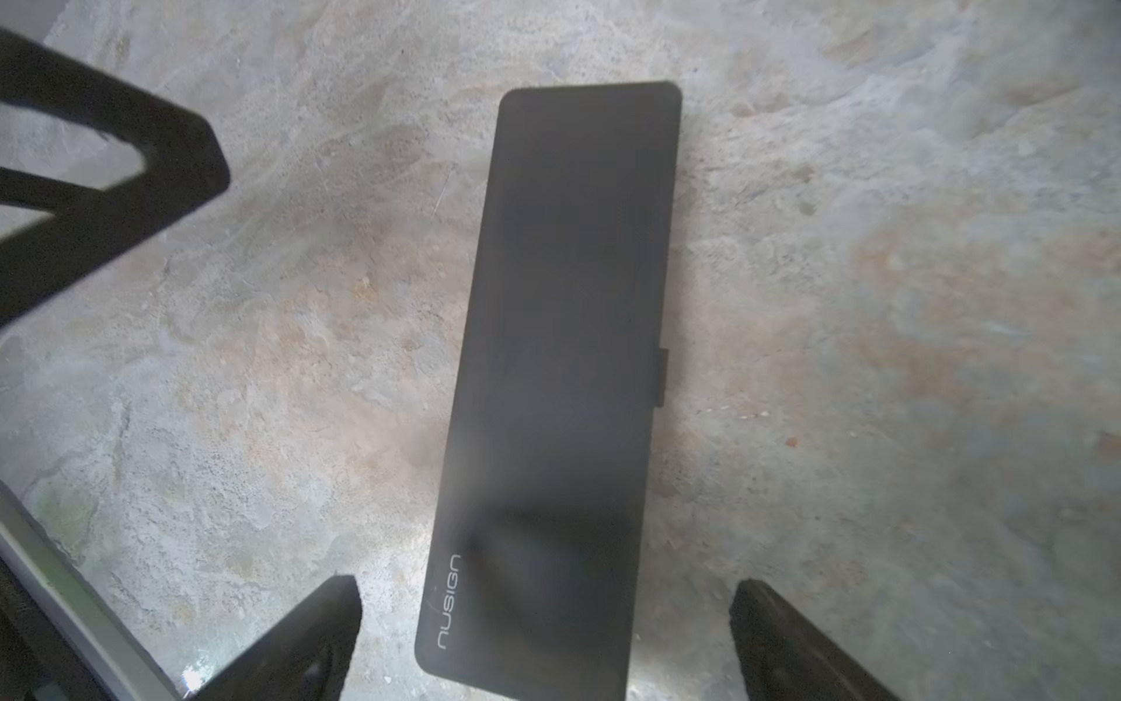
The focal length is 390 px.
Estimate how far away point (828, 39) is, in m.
0.164
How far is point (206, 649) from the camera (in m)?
0.180
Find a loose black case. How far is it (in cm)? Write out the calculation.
Pixel: (563, 364)
Endpoints: (458, 374), (660, 400)
Size in pixels = sqrt((660 - 458)^2 + (400 - 374)^2) = 204 px
Actual size ≈ 7.6 cm
Distance = focal length * actual size / size in pixels = 390 * 7.6 / 204 = 14.5 cm
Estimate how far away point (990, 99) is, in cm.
14.7
